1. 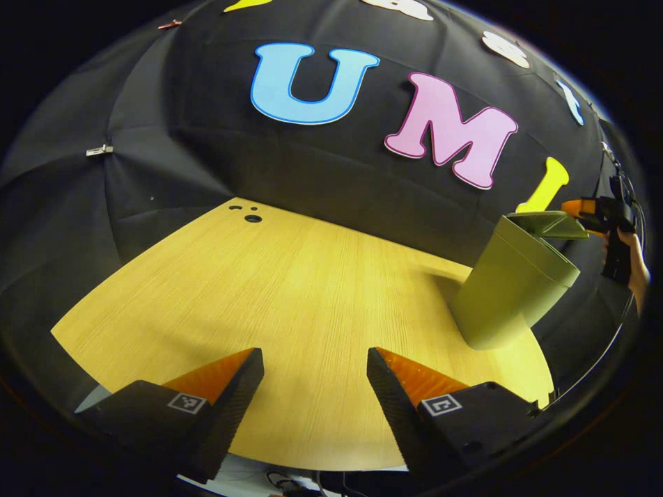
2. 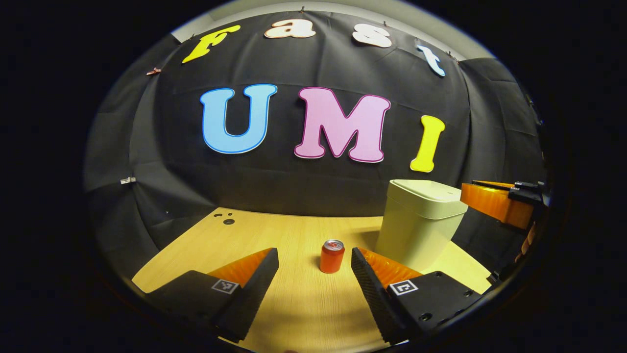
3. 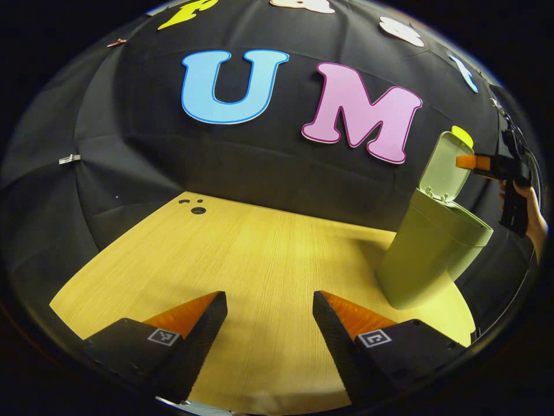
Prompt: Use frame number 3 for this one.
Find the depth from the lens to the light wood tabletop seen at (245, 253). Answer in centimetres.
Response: Measured from the camera, the light wood tabletop seen at (245, 253) is 45.9 centimeters away.

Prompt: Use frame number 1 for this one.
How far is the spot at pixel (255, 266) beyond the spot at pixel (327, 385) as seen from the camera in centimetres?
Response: The spot at pixel (255, 266) is more remote from the camera than the spot at pixel (327, 385) by 20.1 centimeters.

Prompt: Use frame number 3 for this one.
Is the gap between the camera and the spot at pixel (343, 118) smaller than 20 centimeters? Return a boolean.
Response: false

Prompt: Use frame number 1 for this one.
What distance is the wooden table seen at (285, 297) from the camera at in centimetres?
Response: Seen from the camera, the wooden table seen at (285, 297) lies at a depth of 39.9 centimeters.

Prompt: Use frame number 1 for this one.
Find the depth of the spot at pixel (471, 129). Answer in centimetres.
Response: The distance between the lens and the spot at pixel (471, 129) is 45.4 centimeters.

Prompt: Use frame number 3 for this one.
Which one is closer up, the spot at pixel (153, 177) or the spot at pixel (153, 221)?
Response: Comparing the spot at pixel (153, 177) with the spot at pixel (153, 221), the nearer to the camera is the spot at pixel (153, 221).

